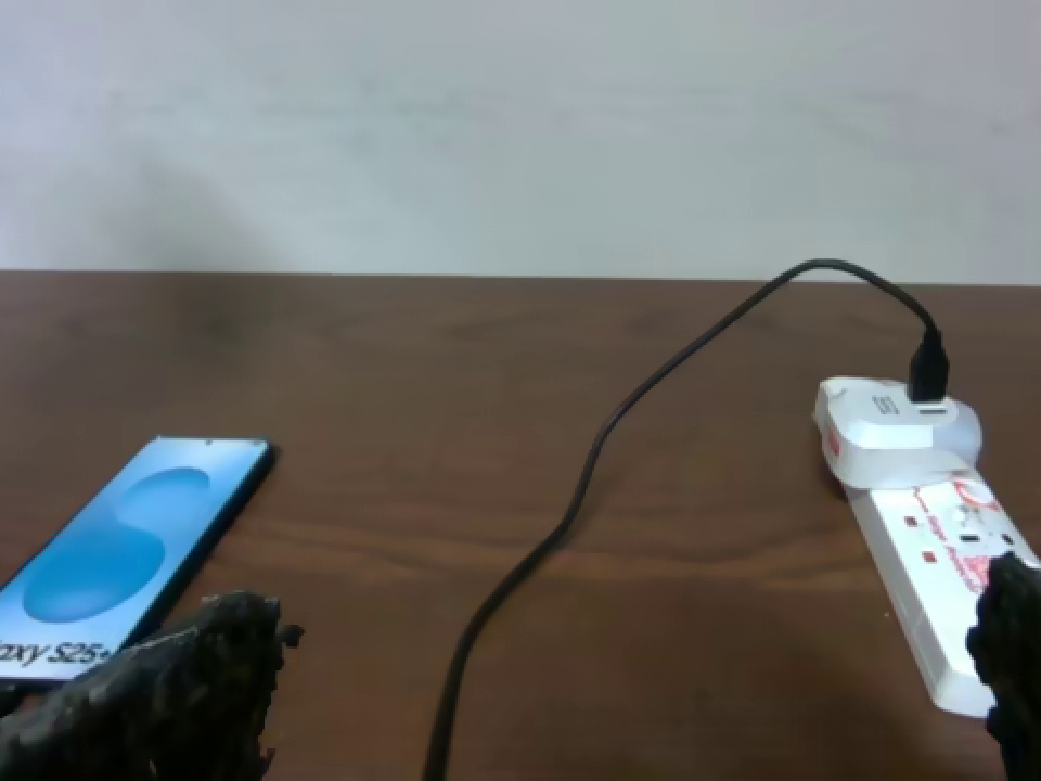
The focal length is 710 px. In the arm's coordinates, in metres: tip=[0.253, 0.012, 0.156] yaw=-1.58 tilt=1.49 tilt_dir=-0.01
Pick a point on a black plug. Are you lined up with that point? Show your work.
Black plug: pixel (929, 367)
Spot straight below the gripper: below the picture
Gap right in the picture ≈ 0.156 m
Gap up in the picture ≈ 0.235 m
Picture right, in the arm's axes = (cos(yaw), sin(yaw)) = (cos(-1.58), sin(-1.58)) = (-0.009, -1.000)
Picture up, in the arm's axes = (-sin(yaw), cos(yaw)) = (1.000, -0.009)
Move = gap right * picture right + gap up * picture up = 0.156 * (-0.009, -1.000) + 0.235 * (1.000, -0.009) = (0.234, -0.158) m
Target = tip + move = (0.253, 0.012) + (0.234, -0.158) = (0.487, -0.146) m
Distance to move = sqrt(0.234^2 + (-0.158)^2) = 0.282 m
Lined up (within 0.02 m)? 0.282 >= 0.02, so no
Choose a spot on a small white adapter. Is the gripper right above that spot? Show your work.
Small white adapter: pixel (901, 445)
Spot straight below the gripper: below the picture
Gap right in the picture ≈ 0.139 m
Gap up in the picture ≈ 0.209 m
Picture right, in the arm's axes = (cos(yaw), sin(yaw)) = (cos(-1.58), sin(-1.58)) = (-0.009, -1.000)
Picture up, in the arm's axes = (-sin(yaw), cos(yaw)) = (1.000, -0.009)
Move = gap right * picture right + gap up * picture up = 0.139 * (-0.009, -1.000) + 0.209 * (1.000, -0.009) = (0.208, -0.141) m
Target = tip + move = (0.253, 0.012) + (0.208, -0.141) = (0.461, -0.129) m
Distance to move = sqrt(0.208^2 + (-0.141)^2) = 0.251 m
Lined up (within 0.02 m)? 0.251 >= 0.02, so no
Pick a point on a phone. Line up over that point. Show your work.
Phone: pixel (92, 595)
Spot straight below the gripper: below the picture
Gap right in the picture ≈ -0.219 m
Gap up in the picture ≈ 0.149 m
Picture right, in the arm's axes = (cos(yaw), sin(yaw)) = (cos(-1.58), sin(-1.58)) = (-0.009, -1.000)
Picture up, in the arm's axes = (-sin(yaw), cos(yaw)) = (1.000, -0.009)
Move = gap right * picture right + gap up * picture up = -0.219 * (-0.009, -1.000) + 0.149 * (1.000, -0.009) = (0.151, 0.218) m
Target = tip + move = (0.253, 0.012) + (0.151, 0.218) = (0.404, 0.230) m
Distance to move = sqrt(0.151^2 + 0.218^2) = 0.265 m
Already lined up (within 0.02 m)? 0.265 >= 0.02, so no
